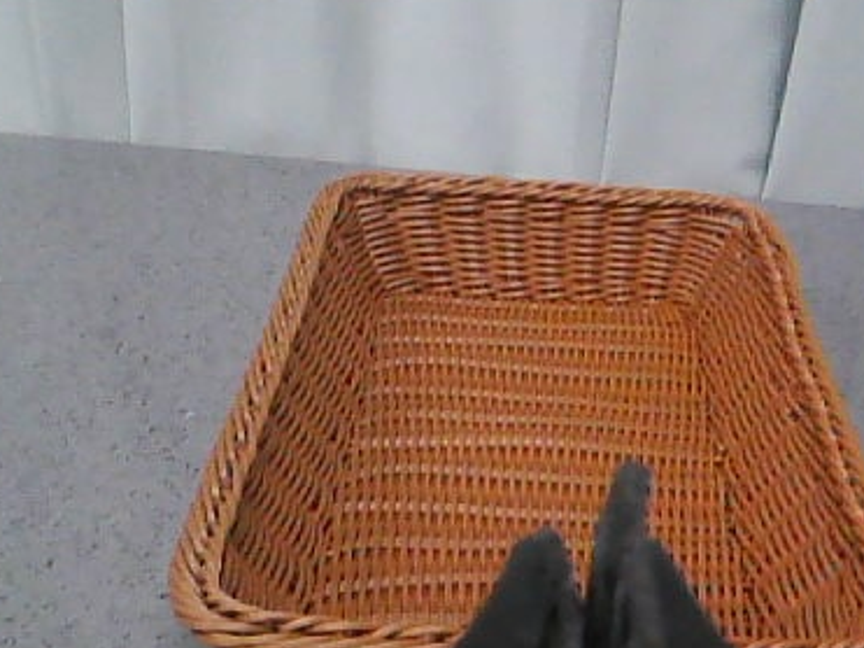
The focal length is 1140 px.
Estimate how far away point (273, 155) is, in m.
0.786
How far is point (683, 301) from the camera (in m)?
0.638
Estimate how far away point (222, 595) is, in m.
0.351
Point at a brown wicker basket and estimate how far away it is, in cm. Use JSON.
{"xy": [483, 341], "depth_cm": 59.4}
